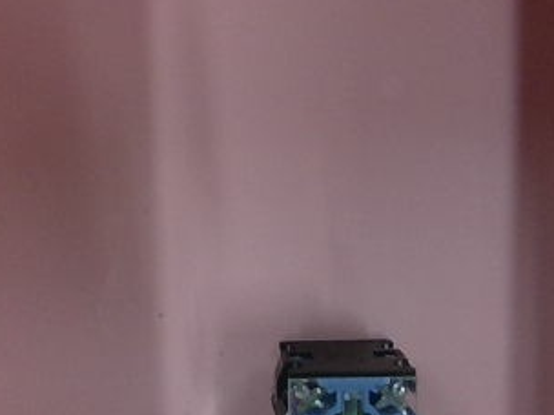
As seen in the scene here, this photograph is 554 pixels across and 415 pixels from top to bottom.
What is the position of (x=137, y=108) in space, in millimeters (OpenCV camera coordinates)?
(-37, -26, 222)

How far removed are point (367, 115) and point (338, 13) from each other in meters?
0.028

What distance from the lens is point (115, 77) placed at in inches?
8.67

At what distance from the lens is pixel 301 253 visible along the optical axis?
0.765ft

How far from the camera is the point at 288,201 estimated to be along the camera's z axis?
230mm

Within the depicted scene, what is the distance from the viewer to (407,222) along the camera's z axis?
234 mm

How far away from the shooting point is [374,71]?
22.6cm

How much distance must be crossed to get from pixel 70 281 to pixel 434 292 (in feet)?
0.330

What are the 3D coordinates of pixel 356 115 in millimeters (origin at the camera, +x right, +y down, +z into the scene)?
(21, -25, 227)

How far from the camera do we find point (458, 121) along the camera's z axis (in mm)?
230

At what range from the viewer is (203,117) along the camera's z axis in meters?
0.224

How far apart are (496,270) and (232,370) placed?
0.078 metres

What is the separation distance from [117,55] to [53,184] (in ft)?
0.127

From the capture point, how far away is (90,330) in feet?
0.761

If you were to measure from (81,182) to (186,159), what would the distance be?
29 millimetres

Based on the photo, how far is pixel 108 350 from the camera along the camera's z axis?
233mm

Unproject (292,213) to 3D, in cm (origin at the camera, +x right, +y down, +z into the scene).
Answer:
(0.4, 0.2, 23.1)

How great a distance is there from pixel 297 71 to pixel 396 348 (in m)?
0.079
